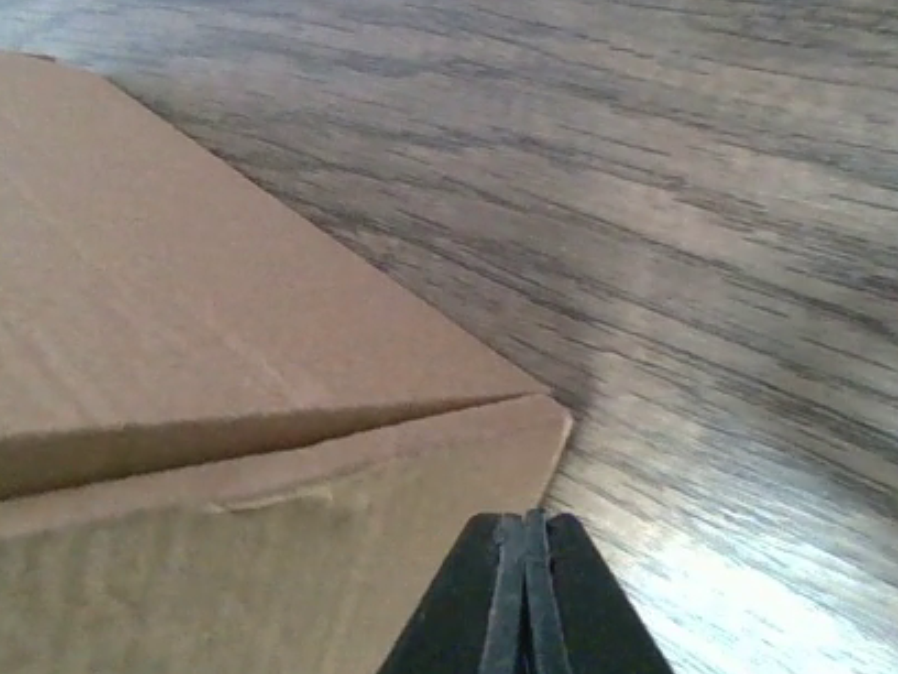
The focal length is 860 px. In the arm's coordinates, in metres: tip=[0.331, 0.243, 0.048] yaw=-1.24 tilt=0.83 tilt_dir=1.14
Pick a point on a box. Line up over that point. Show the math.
Box: at (152, 461)
Where the gripper would land: (673, 514)
Gap right in the picture ≈ -0.014 m
Gap up in the picture ≈ 0.014 m
Picture right, in the arm's axes = (cos(yaw), sin(yaw)) = (cos(-1.24), sin(-1.24)) = (0.325, -0.946)
Picture up, in the arm's axes = (-sin(yaw), cos(yaw)) = (0.946, 0.325)
Move = gap right × picture right + gap up × picture up = -0.014 × (0.325, -0.946) + 0.014 × (0.946, 0.325) = (0.009, 0.018) m
Target = tip + move = (0.331, 0.243) + (0.009, 0.018) = (0.340, 0.261) m
Distance to move = √(0.009² + 0.018²) = 0.02012 m
Already lined up (within 0.02 m)? 0.02012 ≥ 0.02, so no
